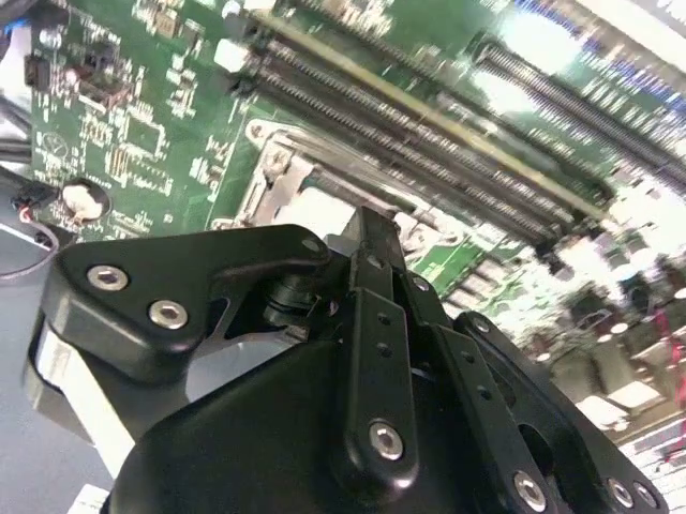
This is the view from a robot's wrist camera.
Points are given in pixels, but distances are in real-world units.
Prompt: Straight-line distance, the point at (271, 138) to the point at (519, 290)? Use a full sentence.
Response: The straight-line distance between the point at (271, 138) and the point at (519, 290) is 0.132 m.

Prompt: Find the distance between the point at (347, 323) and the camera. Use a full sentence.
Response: The point at (347, 323) appears at a camera distance of 0.093 m.

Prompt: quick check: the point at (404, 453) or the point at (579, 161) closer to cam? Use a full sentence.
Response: Weighing the point at (404, 453) against the point at (579, 161) for camera distance, the nearer is the point at (404, 453).

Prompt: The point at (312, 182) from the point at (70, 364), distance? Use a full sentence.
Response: The straight-line distance between the point at (312, 182) and the point at (70, 364) is 0.122 m.

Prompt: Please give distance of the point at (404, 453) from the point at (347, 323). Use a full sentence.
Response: The real-world distance between the point at (404, 453) and the point at (347, 323) is approximately 0.033 m.

